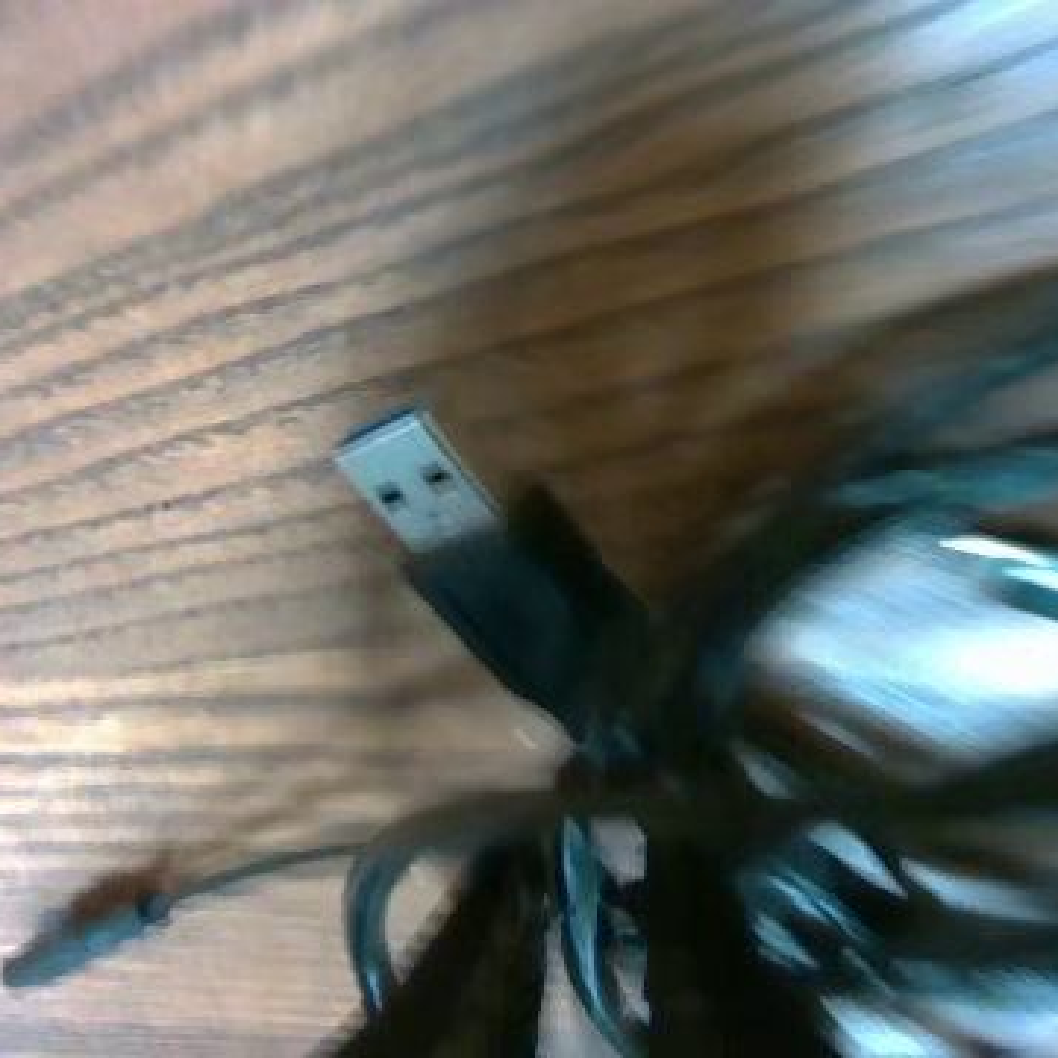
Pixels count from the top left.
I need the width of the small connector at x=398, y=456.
around 0.017 metres
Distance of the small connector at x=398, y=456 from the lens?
around 0.116 metres
